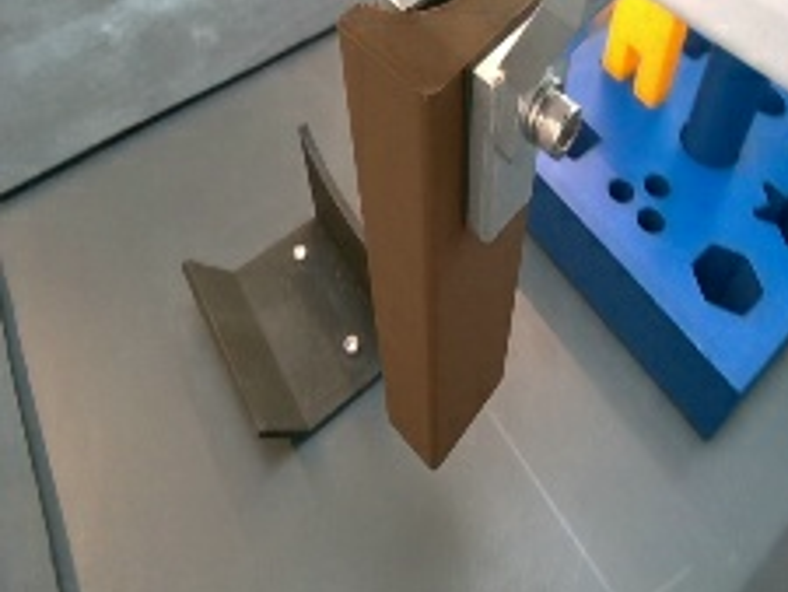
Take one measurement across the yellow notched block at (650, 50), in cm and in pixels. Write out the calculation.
Real size: about 5.6 cm
Opposite edges: (606, 38), (677, 58)
Size in pixels = sqrt((677 - 606)^2 + (58 - 38)^2) = 74 px
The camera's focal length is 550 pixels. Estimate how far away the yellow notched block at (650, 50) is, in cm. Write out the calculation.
Depth = focal length * real size / size in pixels = 550 * 5.6 / 74 = 41.6 cm
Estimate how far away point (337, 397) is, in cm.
35.7
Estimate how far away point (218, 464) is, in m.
0.34
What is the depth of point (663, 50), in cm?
39.6
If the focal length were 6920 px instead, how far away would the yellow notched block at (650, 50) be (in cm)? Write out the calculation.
Depth = focal length * real size / size in pixels = 6920 * 5.6 / 74 = 523.7 cm
